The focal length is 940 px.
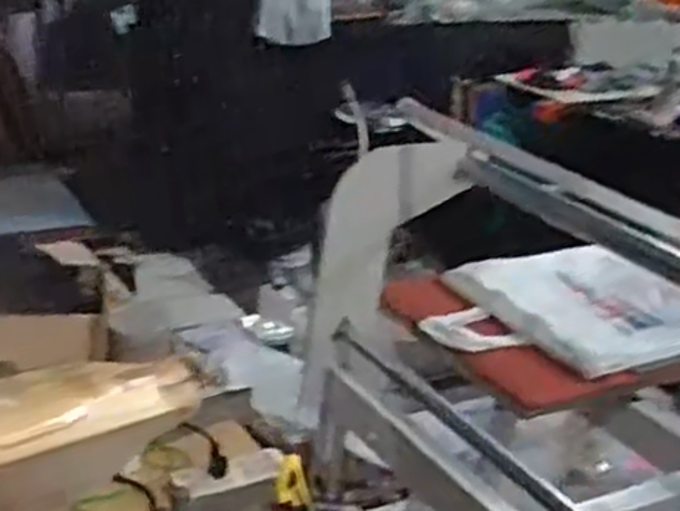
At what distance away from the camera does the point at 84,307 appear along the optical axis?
144.5 cm

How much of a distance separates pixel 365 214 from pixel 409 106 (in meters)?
0.176

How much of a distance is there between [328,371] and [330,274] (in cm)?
16.0

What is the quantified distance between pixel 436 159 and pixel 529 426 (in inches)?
27.85

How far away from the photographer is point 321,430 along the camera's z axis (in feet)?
5.274

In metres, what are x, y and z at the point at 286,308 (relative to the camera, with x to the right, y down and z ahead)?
(-0.128, 0.125, 2.194)

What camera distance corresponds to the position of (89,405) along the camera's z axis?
1.163 feet

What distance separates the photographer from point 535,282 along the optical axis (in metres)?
1.674

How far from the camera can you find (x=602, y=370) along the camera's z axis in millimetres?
1489

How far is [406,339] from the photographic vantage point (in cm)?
153.5

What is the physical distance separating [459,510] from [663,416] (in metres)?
0.397

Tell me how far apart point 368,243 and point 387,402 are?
0.253 metres

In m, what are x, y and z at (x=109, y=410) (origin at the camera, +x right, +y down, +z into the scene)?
(-0.090, 0.061, 0.357)

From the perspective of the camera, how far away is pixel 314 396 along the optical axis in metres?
1.591

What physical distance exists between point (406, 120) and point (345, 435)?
0.520 metres

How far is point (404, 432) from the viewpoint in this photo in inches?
55.80

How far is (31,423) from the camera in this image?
1.116 feet

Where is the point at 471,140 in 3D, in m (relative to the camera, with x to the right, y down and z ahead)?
(0.197, -0.175, 1.526)
